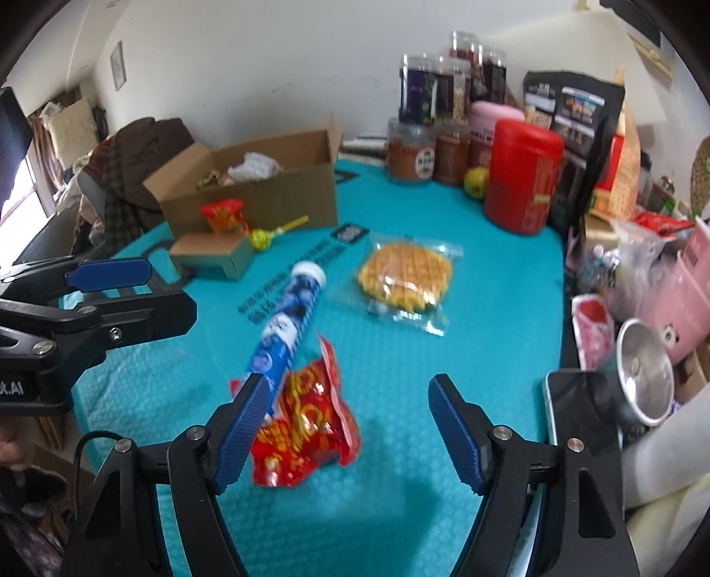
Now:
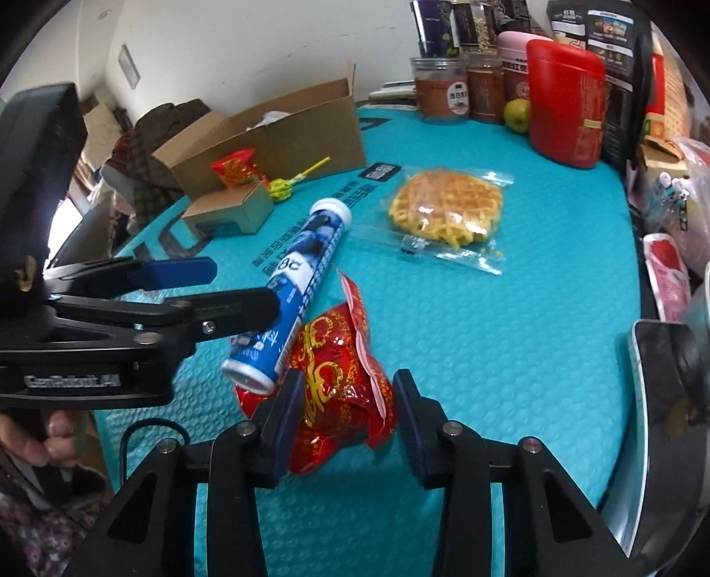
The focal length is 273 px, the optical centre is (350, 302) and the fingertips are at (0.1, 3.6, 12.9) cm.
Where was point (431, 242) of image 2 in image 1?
[392, 308]
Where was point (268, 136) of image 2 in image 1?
[257, 191]
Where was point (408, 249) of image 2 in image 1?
[372, 312]
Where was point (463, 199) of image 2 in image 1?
[420, 272]
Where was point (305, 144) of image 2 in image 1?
[287, 202]
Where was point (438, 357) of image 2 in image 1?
[395, 398]
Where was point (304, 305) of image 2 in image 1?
[291, 358]
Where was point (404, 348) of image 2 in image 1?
[370, 389]
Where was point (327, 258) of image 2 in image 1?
[307, 317]
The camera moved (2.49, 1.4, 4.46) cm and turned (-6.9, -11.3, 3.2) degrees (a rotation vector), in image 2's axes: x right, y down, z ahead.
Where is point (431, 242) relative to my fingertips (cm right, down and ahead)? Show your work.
Same point in image 1: (392, 308)
Lens distortion: too large to triangulate
Depth ≈ 17.0 cm
Right of the camera ≈ 5.4 cm
Down from the camera ≈ -3.9 cm
From the fingertips = (right, down, depth) - fingertips = (5.4, -3.9, 17.0) - (0.1, 3.6, 12.9) = (5.3, -7.5, 4.1) cm
Between the fingers? no
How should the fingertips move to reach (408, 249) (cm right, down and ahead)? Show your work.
Same point in image 1: (372, 312)
Lens distortion: small
Without the rotation = (372, 312) rotated by (6.9, 11.3, -3.2) degrees = (428, 276)
Shift in y = 276 - 249 = 27 px
Pixels from centre = 276 - 302 = -26 px
Depth = (focal length · move down - pixels from centre · move ahead) / shift = (273 · 1.4 - (-26) · 4.46) / 27 = (382.2 - (-115.96)) / 27 = 498.16 / 27 = 18.5 cm
Right of the camera ≈ 4.0 cm
Down from the camera ≈ -3.7 cm
From the fingertips = (right, down, depth) - fingertips = (4.0, -3.7, 18.5) - (0.1, 3.6, 12.9) = (3.9, -7.3, 5.6) cm
Between the fingers? no
